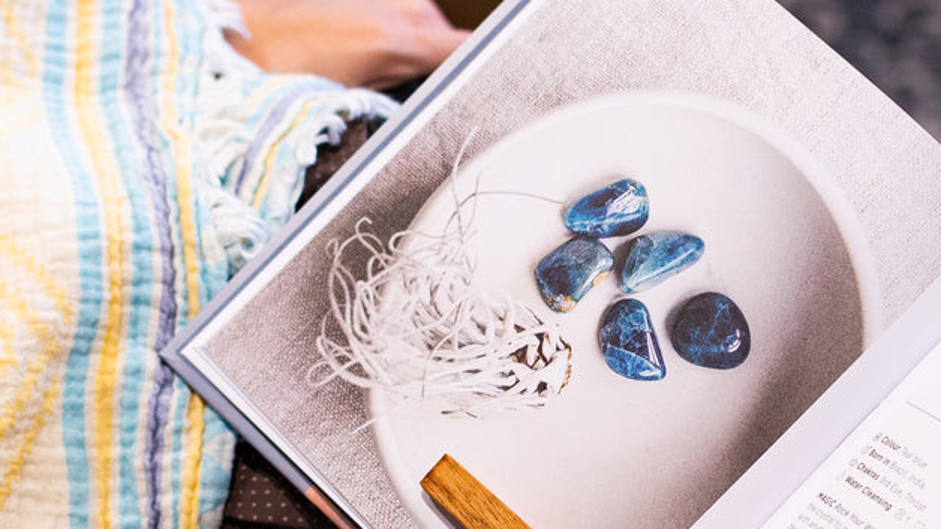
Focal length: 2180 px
What's the z-distance of the book page located at (486, 236) from the camera? Use centimetres. Use a full sentence.
Answer:
The depth of the book page located at (486, 236) is 67.3 centimetres.
I want to know how far the point at (483, 60) is from the point at (857, 260). Use centimetres. Use a full sentence.
Answer:
The point at (483, 60) and the point at (857, 260) sit about 13.2 centimetres from each other.
What's the distance from my viewpoint to the point at (483, 60)? Use centimetres. Use a full sentence.
Answer:
Measured from the camera, the point at (483, 60) is 67.6 centimetres away.
Is it more than 40 centimetres from the camera to the point at (818, 525)?
Answer:
Yes.
Camera distance of the point at (857, 260)? Use centimetres. Use a full sentence.
Answer:
In camera coordinates, the point at (857, 260) has a depth of 65.7 centimetres.
In the actual world, the point at (818, 525) is how far from the book page located at (486, 236)? Use centimetres. Use a full sentence.
Answer:
A string stretched from the point at (818, 525) to the book page located at (486, 236) would measure 13.8 centimetres.
How far from the camera would you say the point at (559, 393) is? Use centimetres. Use a full sentence.
Answer:
The camera is separated from the point at (559, 393) by 66.5 centimetres.
